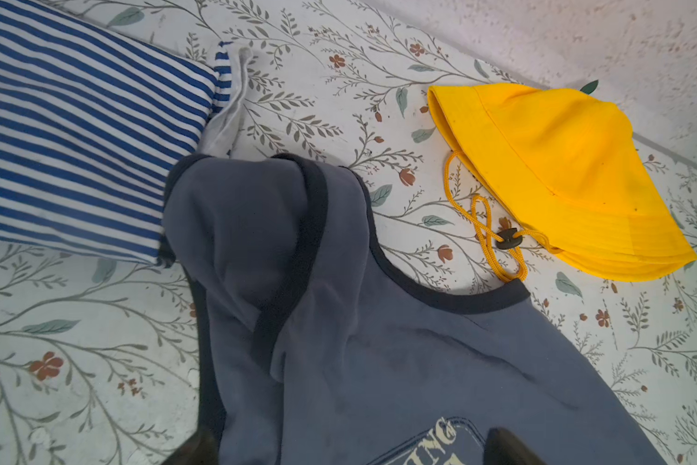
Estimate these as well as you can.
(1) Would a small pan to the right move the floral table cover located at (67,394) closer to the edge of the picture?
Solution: Yes
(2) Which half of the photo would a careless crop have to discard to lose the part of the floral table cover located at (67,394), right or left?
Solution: Left
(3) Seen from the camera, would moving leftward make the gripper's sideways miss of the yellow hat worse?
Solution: Yes
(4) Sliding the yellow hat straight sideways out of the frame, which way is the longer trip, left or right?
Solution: Left
